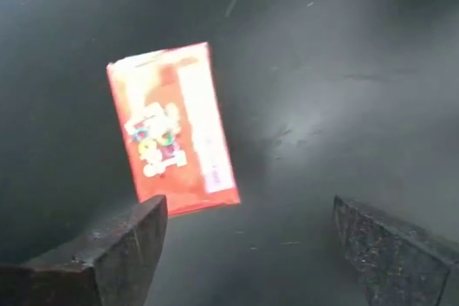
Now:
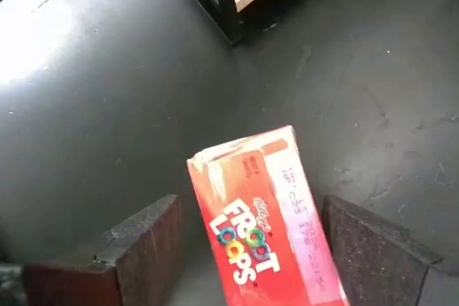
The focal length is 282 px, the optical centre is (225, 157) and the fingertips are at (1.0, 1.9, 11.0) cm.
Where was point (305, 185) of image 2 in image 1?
[213, 96]
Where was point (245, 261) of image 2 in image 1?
[155, 157]
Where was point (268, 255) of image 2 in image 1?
[176, 152]
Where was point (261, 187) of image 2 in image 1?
[174, 95]
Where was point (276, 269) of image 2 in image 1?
[181, 164]
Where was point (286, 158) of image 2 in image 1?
[198, 74]
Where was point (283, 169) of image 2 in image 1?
[195, 83]
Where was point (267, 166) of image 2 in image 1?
[180, 78]
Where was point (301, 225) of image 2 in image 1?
[206, 130]
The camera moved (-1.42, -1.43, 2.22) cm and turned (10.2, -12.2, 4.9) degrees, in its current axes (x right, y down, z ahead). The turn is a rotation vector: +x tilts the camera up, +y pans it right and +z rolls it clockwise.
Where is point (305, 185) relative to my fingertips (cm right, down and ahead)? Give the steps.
In image 1: (213, 96)
Lens distortion: small
Corrected for the turn = (213, 96) rotated by (-10.2, 12.2, -4.9) degrees = (270, 145)
Parallax in y = 145 - 185 = -40 px
Pixels from centre = 145 - 157 = -12 px
Depth = (focal length * move down - pixels from centre * move ahead) / parallax = (282 * (-1.43) - (-12) * 2.22) / (-40) = (-403.26 - (-26.64)) / (-40) = -376.62 / (-40) = 9.4 cm
Right of the camera = (x - centre x) * depth / focal length = (305 - 225) * 9.4 / 282 = 2.7 cm
Down from the camera = (y - centre y) * depth / focal length = (185 - 157) * 9.4 / 282 = 0.9 cm
From the fingertips = (right, down, depth) - fingertips = (2.7, 0.9, 9.4) - (1.0, 1.9, 11.0) = (1.7, -1.0, -1.6) cm
If I closed now, would that point be between the fingertips? maybe
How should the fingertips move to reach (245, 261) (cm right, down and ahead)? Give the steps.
In image 1: (155, 157)
Lens distortion: small
Corrected for the turn = (155, 157) rotated by (-10.2, 12.2, -4.9) degrees = (218, 211)
Parallax in y = 211 - 261 = -50 px
Pixels from centre = 211 - 157 = 54 px
Depth = (focal length * move down - pixels from centre * move ahead) / parallax = (282 * (-1.43) - 54 * 2.22) / (-50) = (-403.26 - 119.88) / (-50) = -523.14 / (-50) = 10.5 cm
Right of the camera = (x - centre x) * depth / focal length = (245 - 225) * 10.5 / 282 = 0.7 cm
Down from the camera = (y - centre y) * depth / focal length = (261 - 157) * 10.5 / 282 = 3.9 cm
From the fingertips = (right, down, depth) - fingertips = (0.7, 3.9, 10.5) - (1.0, 1.9, 11.0) = (-0.3, 2.0, -0.5) cm
If I closed now, would that point be between the fingertips? maybe
